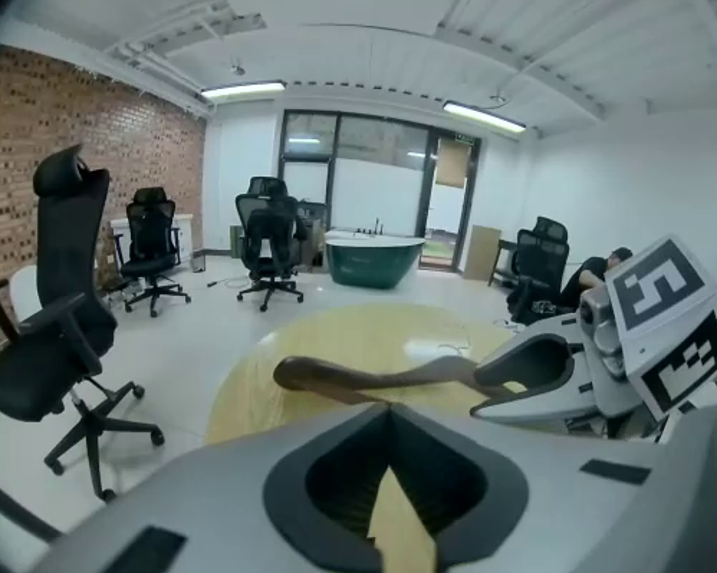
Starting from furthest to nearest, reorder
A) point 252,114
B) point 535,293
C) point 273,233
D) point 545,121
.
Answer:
1. point 252,114
2. point 545,121
3. point 273,233
4. point 535,293

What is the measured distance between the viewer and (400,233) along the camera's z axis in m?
6.21

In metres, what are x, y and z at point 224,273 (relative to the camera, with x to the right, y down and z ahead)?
(-2.981, -0.286, 4.622)

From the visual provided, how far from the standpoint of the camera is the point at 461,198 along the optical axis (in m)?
5.79

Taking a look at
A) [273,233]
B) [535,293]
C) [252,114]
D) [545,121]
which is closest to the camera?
[535,293]

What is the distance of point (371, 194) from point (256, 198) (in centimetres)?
400.7

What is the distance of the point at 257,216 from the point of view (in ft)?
8.70

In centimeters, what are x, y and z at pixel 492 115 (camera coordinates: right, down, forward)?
(266.4, -363.9, 337.8)

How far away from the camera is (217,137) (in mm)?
5043

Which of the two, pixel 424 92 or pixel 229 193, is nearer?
pixel 424 92

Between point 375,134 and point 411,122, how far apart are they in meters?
1.07

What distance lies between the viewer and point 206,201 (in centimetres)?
561.0

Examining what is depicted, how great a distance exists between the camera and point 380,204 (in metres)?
5.97

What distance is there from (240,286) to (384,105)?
563.3 cm

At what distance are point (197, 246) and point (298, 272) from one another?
3.42 metres

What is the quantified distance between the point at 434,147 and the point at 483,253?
11.047 ft

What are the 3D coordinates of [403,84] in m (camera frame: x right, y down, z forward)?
(0.866, -4.712, 3.947)

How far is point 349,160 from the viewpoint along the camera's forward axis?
5.60 meters

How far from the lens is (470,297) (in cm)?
446.4

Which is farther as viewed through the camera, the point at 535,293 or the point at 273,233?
the point at 273,233

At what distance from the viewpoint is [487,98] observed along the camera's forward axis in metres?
3.61

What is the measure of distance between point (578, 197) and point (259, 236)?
620.4 centimetres

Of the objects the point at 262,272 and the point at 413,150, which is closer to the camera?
the point at 262,272
